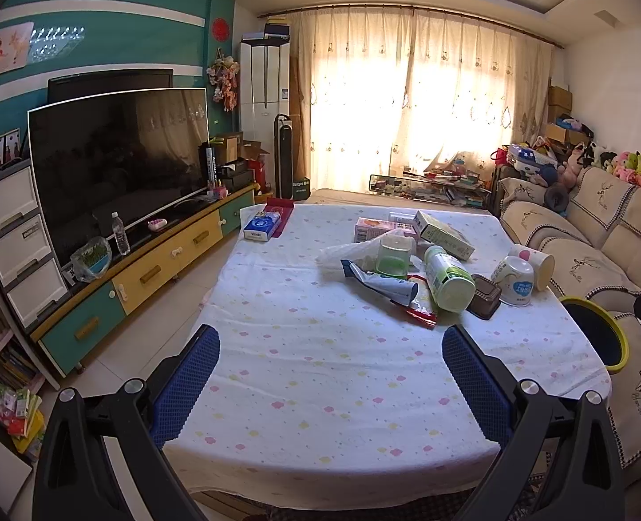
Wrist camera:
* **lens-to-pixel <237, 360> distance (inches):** 11.1
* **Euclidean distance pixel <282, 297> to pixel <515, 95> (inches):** 125.3
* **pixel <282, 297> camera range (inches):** 15.2
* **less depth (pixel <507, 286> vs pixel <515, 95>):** pixel <507, 286>
